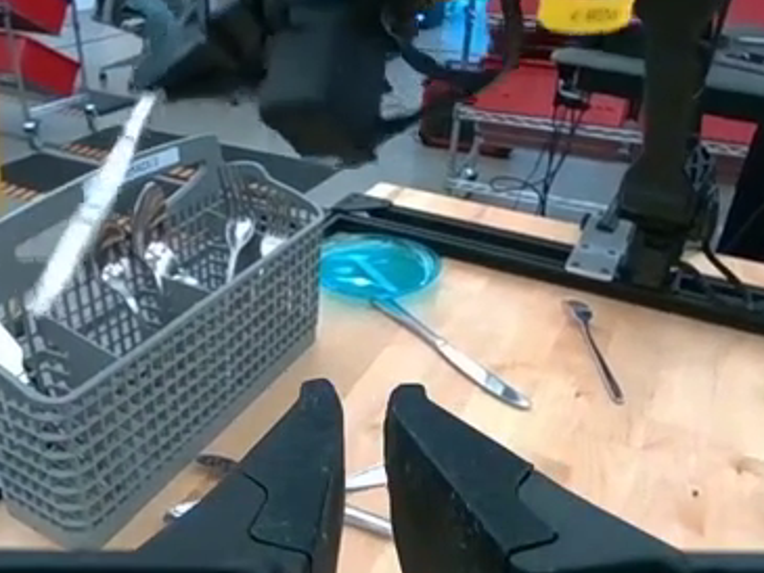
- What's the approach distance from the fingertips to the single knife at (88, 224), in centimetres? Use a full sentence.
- Along the gripper's pointing direction, the single knife at (88, 224) lies ahead of the fingertips by 34.6 cm.
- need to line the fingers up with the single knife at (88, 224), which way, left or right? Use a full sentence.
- Aligning the TCP with the single knife at (88, 224) requires a shift to the left.
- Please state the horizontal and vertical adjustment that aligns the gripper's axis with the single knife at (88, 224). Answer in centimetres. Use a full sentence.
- The alignment correction needed for the single knife at (88, 224) in the gripper's own frame is 15.7 cm to the left and 5.1 cm down.
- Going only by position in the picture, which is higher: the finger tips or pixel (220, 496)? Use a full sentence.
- The finger tips are higher in the picture.
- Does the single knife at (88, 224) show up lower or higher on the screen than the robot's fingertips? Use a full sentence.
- The single knife at (88, 224) is higher in the 2D image.
